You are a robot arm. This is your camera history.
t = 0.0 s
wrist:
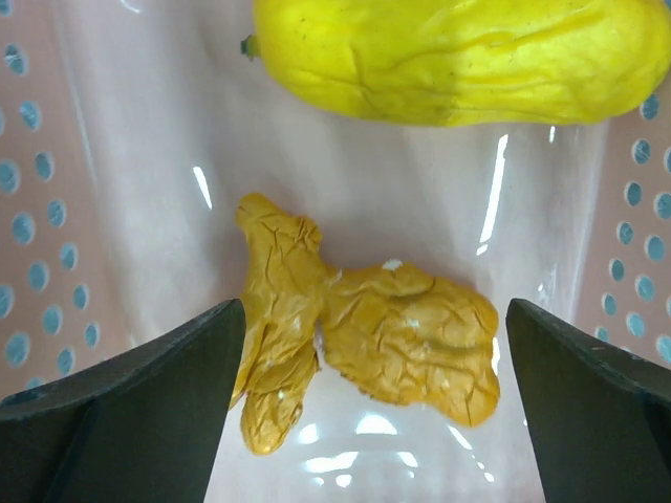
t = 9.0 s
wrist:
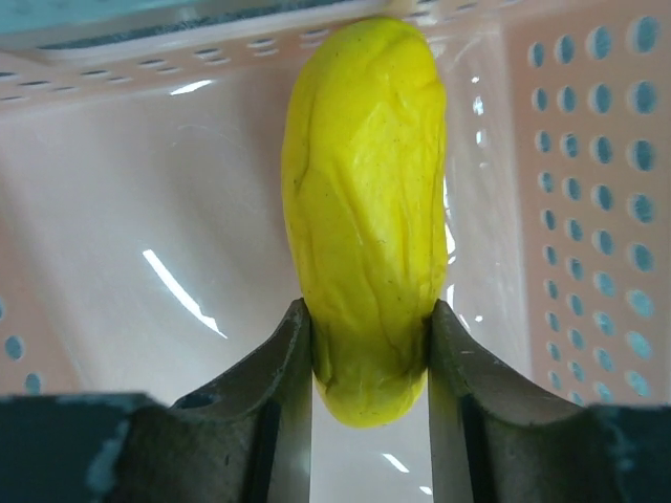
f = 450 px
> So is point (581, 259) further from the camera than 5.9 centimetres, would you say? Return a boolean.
True
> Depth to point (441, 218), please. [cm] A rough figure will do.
Roughly 12 centimetres
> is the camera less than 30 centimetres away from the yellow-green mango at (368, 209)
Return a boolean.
True
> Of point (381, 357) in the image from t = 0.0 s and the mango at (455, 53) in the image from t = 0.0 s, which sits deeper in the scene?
Point (381, 357) in the image from t = 0.0 s
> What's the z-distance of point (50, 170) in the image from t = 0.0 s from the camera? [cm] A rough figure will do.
Roughly 15 centimetres
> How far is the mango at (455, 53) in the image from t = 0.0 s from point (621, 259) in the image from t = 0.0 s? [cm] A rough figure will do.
Roughly 10 centimetres
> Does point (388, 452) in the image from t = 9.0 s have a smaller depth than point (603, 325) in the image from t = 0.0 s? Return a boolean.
False
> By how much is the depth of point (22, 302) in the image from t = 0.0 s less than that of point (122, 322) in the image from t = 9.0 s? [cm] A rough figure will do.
5 centimetres
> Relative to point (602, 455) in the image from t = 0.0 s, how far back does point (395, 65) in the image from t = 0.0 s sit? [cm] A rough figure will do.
Roughly 3 centimetres
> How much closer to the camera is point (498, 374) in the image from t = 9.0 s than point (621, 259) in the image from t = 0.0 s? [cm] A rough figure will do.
7 centimetres
